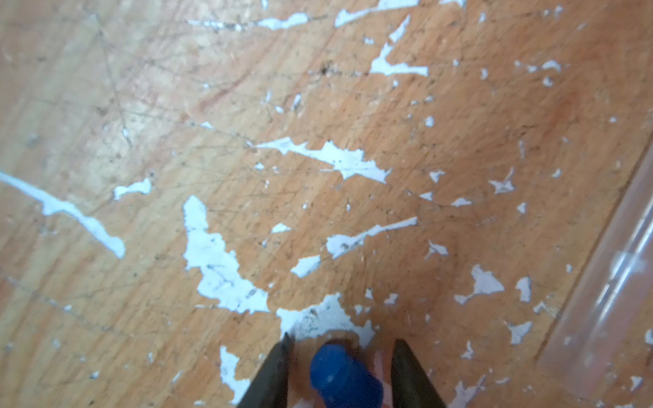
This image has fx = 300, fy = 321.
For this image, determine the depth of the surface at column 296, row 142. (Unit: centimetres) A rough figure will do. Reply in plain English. The camera sees the surface at column 296, row 142 at a depth of 9 centimetres.
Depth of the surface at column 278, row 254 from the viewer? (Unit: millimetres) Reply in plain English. The distance from the camera to the surface at column 278, row 254 is 93 millimetres.
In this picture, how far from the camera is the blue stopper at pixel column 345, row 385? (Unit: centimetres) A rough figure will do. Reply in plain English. The blue stopper at pixel column 345, row 385 lies at roughly 9 centimetres from the camera.
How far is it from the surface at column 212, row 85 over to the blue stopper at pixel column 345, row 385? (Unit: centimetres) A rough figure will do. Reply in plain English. Taking depth into account, the surface at column 212, row 85 and the blue stopper at pixel column 345, row 385 are 9 centimetres apart.
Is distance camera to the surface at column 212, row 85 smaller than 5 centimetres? no
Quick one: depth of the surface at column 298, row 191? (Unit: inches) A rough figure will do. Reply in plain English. In camera coordinates, the surface at column 298, row 191 has a depth of 3 inches.
